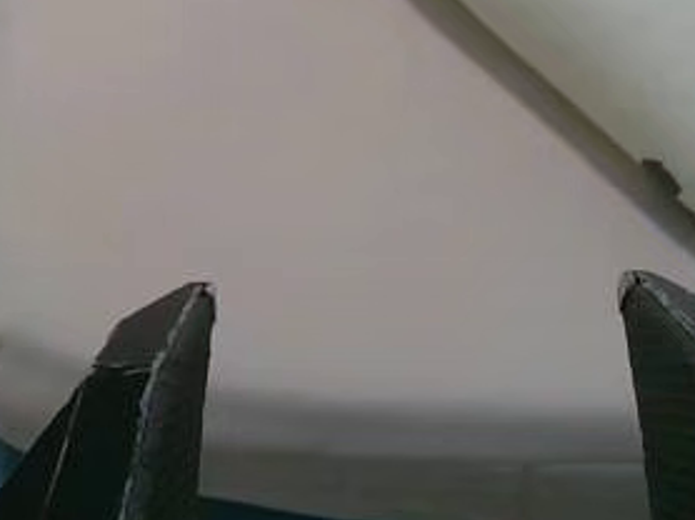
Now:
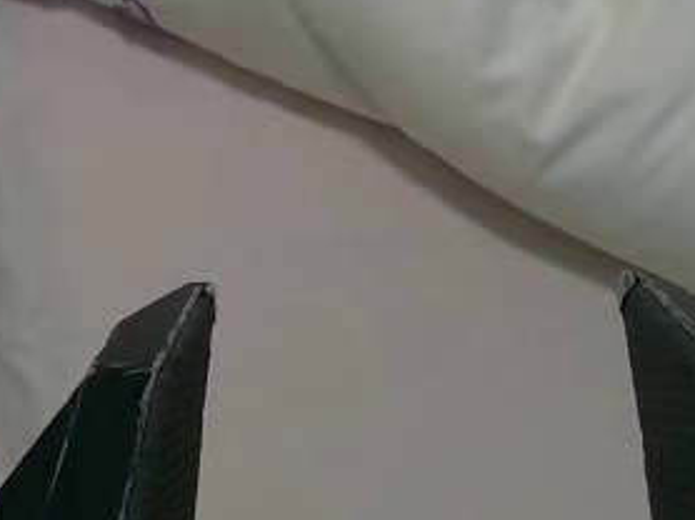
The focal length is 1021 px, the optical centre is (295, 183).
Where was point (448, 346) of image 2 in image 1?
[333, 75]
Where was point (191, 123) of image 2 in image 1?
out of view
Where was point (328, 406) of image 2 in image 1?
[209, 84]
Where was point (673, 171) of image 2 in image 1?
out of view
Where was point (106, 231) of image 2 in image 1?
out of view
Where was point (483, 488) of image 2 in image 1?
[315, 191]
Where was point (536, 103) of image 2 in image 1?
out of view
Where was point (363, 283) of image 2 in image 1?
[280, 3]
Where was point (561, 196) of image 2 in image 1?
out of view
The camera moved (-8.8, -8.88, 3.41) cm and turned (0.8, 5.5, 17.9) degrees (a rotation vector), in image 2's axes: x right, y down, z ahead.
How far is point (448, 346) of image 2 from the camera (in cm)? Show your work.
Same point in image 1: (333, 75)
Lens distortion: small
Corrected for the turn = (333, 75) rotated by (-0.8, -5.5, -17.9) degrees = (204, 98)
Shift in y = 98 - 346 = -248 px
Pixels from centre = 98 - 183 = -85 px
Depth = (focal length · move down - pixels from centre · move ahead) / shift = (1021 · (-8.88) - (-85) · 3.41) / (-248) = (-9066.48 - (-289.85)) / (-248) = -8776.63 / (-248) = 35.4 cm
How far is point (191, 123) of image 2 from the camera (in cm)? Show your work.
Same point in image 1: out of view, so can't triangulate
Depth by eye ≈ 38.2 cm
